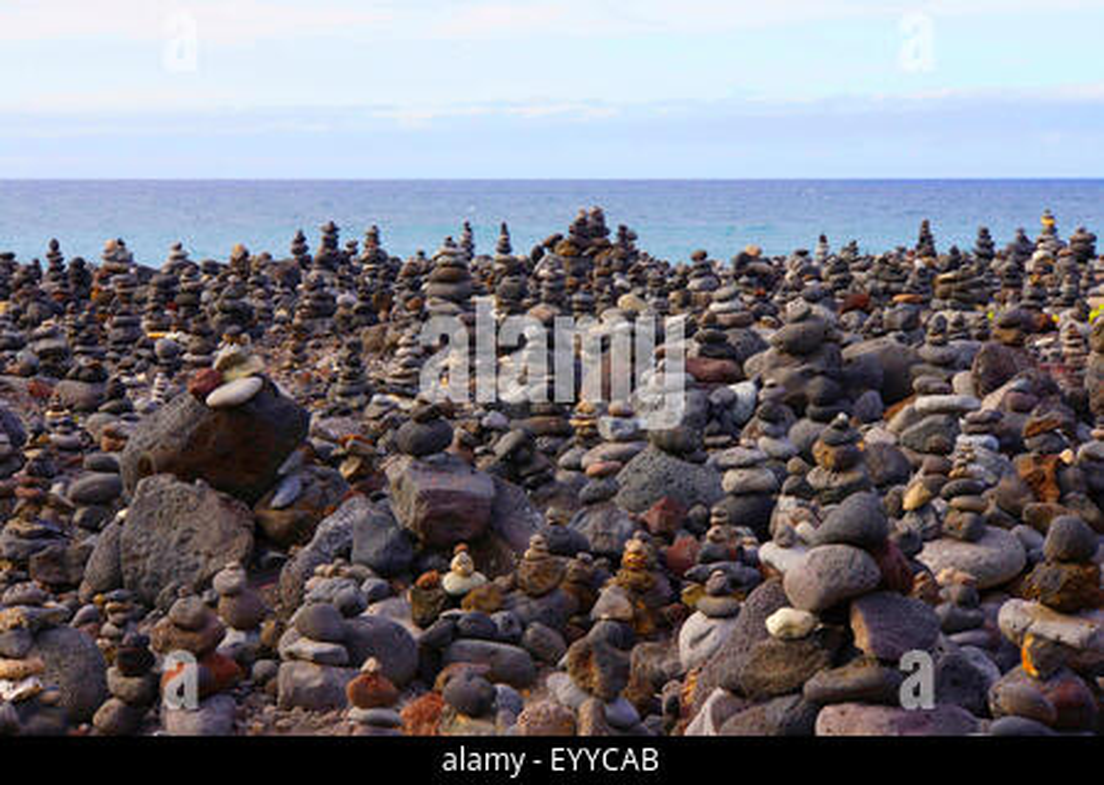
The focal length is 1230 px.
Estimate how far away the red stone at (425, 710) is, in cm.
692.2
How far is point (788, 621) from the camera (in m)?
6.174
